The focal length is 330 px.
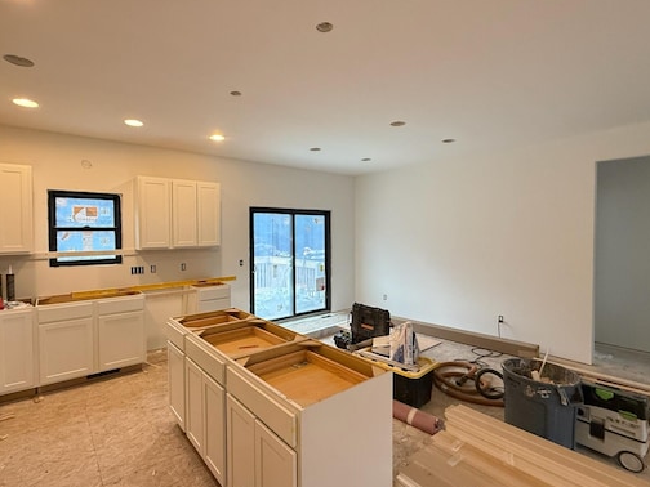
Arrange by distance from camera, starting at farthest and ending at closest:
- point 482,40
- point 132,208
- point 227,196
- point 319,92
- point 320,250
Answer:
1. point 320,250
2. point 227,196
3. point 132,208
4. point 319,92
5. point 482,40

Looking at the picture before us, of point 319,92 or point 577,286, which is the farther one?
point 577,286

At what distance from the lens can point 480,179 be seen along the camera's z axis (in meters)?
5.28

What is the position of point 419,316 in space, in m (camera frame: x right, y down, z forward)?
(1.70, 1.32, 6.13)

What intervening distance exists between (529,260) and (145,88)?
16.9 ft

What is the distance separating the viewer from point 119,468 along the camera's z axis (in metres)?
2.30

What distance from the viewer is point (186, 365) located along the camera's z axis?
2.40 meters

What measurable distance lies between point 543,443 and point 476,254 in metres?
3.54

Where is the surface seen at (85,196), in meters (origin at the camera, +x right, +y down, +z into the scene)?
(-3.09, -0.61, 4.02)

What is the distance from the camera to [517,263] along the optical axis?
16.2 ft

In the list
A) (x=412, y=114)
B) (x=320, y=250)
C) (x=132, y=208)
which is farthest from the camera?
(x=320, y=250)

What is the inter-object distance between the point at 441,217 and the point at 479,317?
1.73 metres

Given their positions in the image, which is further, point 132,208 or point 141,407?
point 132,208

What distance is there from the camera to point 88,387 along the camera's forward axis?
3.46 m

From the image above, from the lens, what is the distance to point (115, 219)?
13.9 ft

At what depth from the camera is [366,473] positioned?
1702mm

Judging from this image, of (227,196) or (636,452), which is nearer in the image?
(636,452)

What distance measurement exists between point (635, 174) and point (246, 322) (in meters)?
5.77

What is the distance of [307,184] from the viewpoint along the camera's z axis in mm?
6384

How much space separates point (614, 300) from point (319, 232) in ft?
15.8

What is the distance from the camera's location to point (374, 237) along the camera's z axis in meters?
6.87

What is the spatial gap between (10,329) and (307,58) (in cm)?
370

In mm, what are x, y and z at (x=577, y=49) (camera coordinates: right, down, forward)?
(1694, -1319, 2305)
